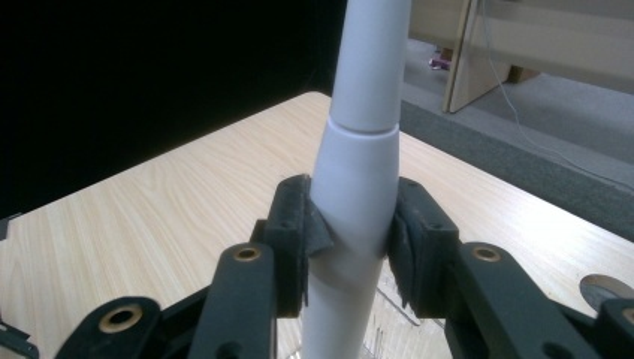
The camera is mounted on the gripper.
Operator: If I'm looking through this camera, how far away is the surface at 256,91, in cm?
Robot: 91.6
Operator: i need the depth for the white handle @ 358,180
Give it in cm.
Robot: 8.2
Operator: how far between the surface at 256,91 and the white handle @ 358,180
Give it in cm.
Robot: 88.8
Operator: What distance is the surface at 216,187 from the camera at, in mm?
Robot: 459
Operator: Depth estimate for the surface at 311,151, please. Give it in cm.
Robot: 50.5
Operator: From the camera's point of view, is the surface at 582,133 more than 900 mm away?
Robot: Yes
